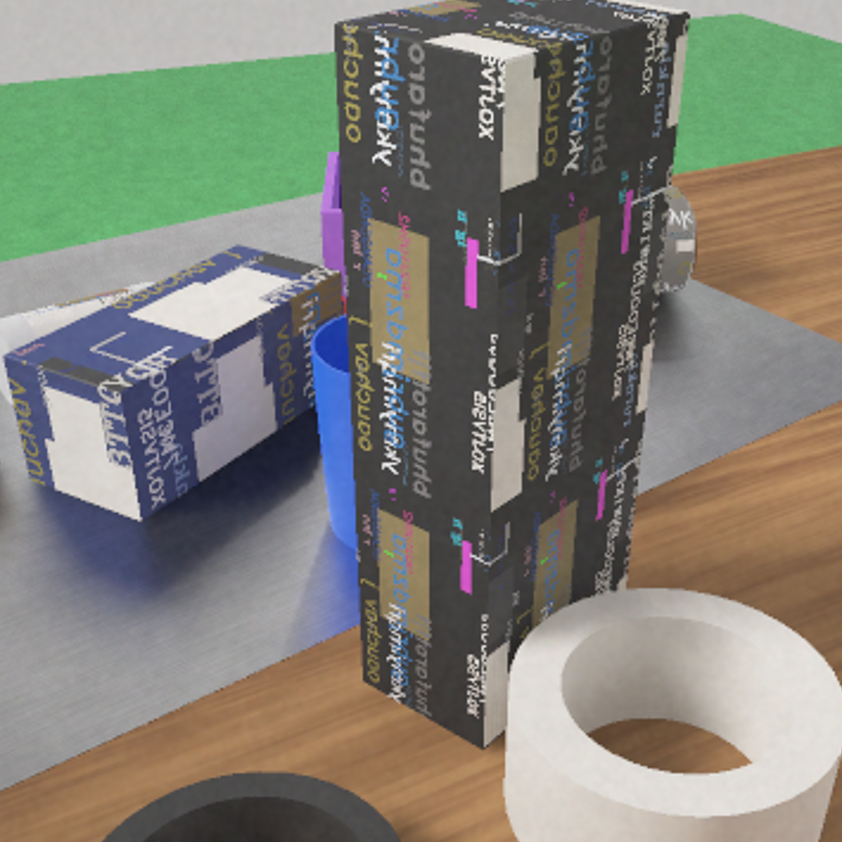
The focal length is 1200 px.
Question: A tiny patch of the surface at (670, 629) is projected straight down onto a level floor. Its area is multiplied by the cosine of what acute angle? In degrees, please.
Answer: 88 deg.

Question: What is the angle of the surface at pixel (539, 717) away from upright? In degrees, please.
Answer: 90 deg.

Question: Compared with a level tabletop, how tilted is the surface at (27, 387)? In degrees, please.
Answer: 90 deg.

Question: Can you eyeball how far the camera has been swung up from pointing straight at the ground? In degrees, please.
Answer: 61 deg.

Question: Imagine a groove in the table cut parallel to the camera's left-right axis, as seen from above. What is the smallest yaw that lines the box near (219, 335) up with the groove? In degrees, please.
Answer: 58 deg.

